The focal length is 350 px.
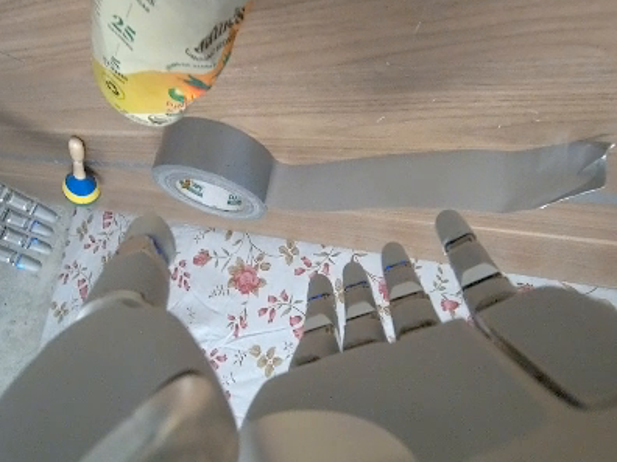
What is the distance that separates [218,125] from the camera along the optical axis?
34.1 cm

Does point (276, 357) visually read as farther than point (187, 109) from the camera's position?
Yes

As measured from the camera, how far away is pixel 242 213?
16.45 inches

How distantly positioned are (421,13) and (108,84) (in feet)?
0.587

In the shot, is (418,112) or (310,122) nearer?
(418,112)

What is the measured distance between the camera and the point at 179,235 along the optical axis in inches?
30.84

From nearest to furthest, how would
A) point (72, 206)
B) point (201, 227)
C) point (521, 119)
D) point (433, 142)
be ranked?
point (521, 119) < point (433, 142) < point (201, 227) < point (72, 206)

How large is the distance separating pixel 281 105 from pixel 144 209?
0.543 m

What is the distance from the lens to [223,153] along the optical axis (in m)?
0.336

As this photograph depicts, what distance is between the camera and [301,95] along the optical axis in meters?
0.280

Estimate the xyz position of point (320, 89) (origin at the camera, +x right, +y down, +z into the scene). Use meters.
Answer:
(0.007, -0.097, 0.269)

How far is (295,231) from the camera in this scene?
0.624m

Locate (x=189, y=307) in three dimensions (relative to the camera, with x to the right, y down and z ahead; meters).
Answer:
(-0.259, 0.152, 0.720)

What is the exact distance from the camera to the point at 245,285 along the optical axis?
693 millimetres

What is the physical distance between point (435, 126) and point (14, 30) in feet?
1.148

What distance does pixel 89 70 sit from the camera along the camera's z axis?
1.016 ft

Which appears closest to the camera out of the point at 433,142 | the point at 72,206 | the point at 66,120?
the point at 433,142

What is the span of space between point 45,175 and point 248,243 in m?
0.423

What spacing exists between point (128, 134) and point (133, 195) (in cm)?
25.9

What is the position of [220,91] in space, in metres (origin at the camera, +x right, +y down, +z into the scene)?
(-0.076, -0.108, 0.296)

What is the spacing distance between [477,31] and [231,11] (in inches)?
5.25

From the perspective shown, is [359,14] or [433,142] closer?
[359,14]

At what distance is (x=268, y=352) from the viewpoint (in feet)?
2.089
